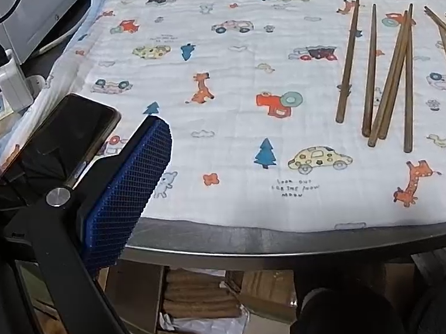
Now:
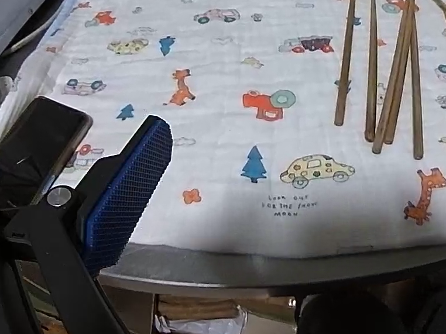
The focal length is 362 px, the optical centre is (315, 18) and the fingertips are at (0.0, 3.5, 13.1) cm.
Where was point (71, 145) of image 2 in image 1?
[100, 137]
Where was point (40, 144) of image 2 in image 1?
[65, 138]
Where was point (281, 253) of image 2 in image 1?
[287, 228]
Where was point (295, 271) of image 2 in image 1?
[298, 243]
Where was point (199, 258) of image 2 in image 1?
[216, 232]
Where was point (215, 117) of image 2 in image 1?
[231, 114]
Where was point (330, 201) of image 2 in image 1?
[331, 185]
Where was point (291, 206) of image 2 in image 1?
[297, 188]
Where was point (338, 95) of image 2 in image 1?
[340, 97]
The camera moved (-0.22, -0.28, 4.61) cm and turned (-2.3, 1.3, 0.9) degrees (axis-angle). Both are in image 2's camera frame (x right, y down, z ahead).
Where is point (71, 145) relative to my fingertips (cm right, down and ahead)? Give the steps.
Match in image 1: (100, 137)
Lens distortion: too large to triangulate
Estimated depth ≈ 23.3 cm
Right of the camera ≈ -20.1 cm
Down from the camera ≈ 10.5 cm
From the fingertips = (right, down, depth) − fingertips = (-20.1, 10.5, 23.3) − (0.0, 3.5, 13.1) = (-20.1, 7.0, 10.2) cm
Between the fingers? no
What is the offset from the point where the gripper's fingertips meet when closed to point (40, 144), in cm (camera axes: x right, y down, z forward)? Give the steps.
Match in image 1: (65, 138)
Lens distortion: too large to triangulate
Estimated depth ≈ 22.4 cm
Right of the camera ≈ -23.2 cm
Down from the camera ≈ 10.6 cm
From the fingertips = (right, down, depth) − fingertips = (-23.2, 10.6, 22.4) − (0.0, 3.5, 13.1) = (-23.2, 7.1, 9.3) cm
Between the fingers? no
